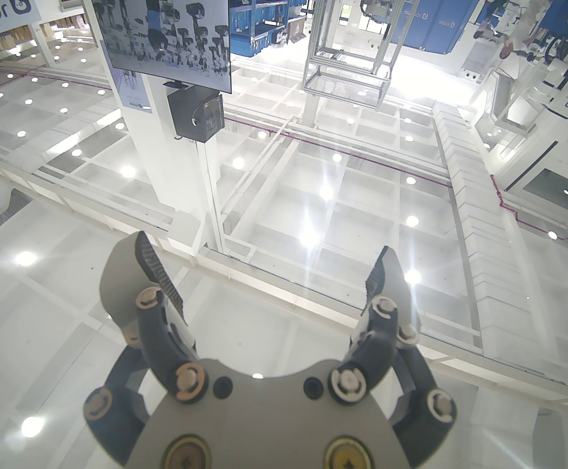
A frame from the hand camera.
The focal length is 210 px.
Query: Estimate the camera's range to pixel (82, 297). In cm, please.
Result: About 287.9 centimetres from the camera.
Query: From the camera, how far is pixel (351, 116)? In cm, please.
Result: 540.9 centimetres or so.
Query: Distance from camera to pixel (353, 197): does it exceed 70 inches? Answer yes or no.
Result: yes
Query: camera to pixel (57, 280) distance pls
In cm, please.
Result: Roughly 298.8 centimetres.
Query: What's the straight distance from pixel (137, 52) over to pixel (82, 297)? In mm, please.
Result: About 3200 millimetres.
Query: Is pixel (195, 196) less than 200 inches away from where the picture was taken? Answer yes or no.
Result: yes
